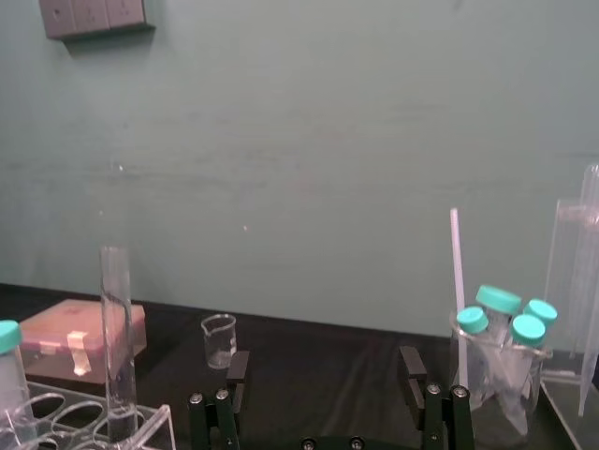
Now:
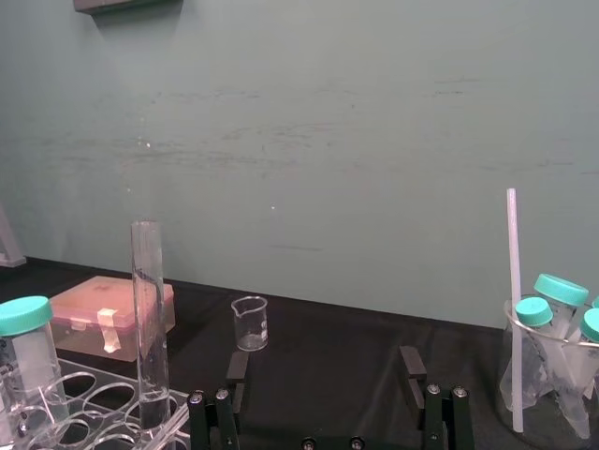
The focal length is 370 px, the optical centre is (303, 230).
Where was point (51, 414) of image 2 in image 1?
[17, 436]
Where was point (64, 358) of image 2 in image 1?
[33, 381]
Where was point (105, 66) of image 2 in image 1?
[77, 91]
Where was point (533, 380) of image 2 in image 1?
[479, 383]
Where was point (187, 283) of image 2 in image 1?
[159, 304]
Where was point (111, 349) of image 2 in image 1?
[81, 371]
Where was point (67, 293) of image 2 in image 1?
[37, 318]
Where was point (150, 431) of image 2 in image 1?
[118, 445]
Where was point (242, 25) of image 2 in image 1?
[213, 54]
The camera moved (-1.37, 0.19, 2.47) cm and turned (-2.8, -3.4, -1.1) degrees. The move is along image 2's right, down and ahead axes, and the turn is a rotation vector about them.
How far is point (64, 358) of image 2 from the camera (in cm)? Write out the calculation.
In image 1: (33, 381)
Lens distortion: small
Without the rotation = (33, 381) rotated by (2.8, 3.4, 1.1) degrees = (67, 350)
Parallax in y = 350 - 358 = -8 px, too small to triangulate
Depth by eye ~ 39.7 cm
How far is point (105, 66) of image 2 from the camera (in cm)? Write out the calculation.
In image 1: (77, 91)
Lens distortion: small
Without the rotation = (77, 91) rotated by (2.8, 3.4, 1.1) degrees = (105, 71)
Parallax in y = 71 - 66 = 5 px, too small to triangulate
Depth by eye ~ 86.1 cm
